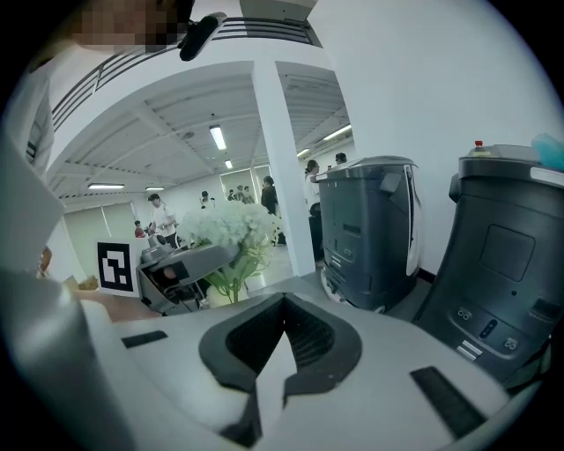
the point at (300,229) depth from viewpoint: 1.30 meters
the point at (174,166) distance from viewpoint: 3.35 meters
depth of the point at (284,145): 1.07 meters
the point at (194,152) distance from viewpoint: 3.00 meters
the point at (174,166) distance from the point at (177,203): 1.34 meters
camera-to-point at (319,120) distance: 2.98 meters
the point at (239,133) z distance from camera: 2.93 meters
